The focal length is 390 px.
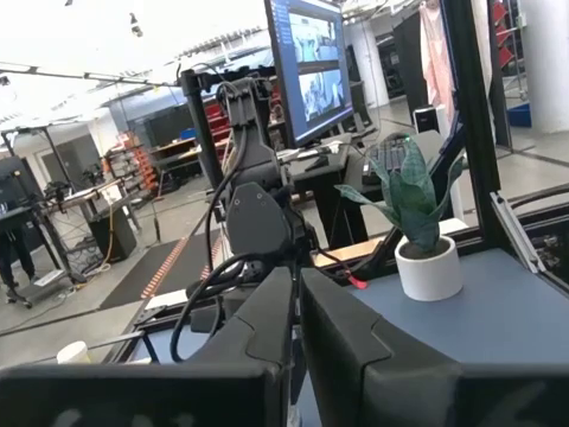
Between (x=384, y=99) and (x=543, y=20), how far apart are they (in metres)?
1.713

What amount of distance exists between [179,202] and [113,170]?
92.0 cm

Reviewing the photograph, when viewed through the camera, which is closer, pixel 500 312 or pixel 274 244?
pixel 274 244

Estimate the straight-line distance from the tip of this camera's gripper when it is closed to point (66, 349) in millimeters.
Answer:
347

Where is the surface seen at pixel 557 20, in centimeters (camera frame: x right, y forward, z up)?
(248.5, 364.9, 175.8)

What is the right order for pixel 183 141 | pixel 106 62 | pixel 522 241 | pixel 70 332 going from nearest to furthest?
pixel 522 241 < pixel 70 332 < pixel 106 62 < pixel 183 141

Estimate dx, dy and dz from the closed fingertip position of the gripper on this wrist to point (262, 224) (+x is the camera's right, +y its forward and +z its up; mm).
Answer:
(-25, 267, 9)

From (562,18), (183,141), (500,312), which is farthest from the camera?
(183,141)

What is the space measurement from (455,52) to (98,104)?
16.074ft

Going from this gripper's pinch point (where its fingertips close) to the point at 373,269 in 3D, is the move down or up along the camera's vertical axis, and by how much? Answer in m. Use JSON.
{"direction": "down", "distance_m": 0.087}

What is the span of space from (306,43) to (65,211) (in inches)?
147.02

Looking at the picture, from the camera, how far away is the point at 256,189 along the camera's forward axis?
384mm

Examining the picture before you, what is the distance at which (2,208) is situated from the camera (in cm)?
348.7

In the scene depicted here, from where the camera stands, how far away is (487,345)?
1.647ft

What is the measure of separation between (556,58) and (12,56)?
5.261 meters

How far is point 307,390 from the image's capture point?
20.27 inches

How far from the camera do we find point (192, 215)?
469.9 centimetres

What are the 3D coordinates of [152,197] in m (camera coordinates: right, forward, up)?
(-1.744, 4.955, 0.210)

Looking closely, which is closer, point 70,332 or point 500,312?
point 500,312

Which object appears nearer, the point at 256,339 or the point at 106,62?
the point at 256,339

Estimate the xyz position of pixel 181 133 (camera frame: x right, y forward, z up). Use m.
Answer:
(-1.359, 5.001, 1.056)

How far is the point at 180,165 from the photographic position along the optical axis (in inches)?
201.37

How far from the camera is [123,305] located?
2995 mm

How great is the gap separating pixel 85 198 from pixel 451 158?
4133 mm

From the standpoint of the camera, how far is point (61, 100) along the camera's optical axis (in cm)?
447.1

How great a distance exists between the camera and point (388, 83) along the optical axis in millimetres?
4912

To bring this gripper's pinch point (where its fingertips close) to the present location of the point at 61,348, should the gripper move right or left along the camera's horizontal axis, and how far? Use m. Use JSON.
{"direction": "left", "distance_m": 1.599}
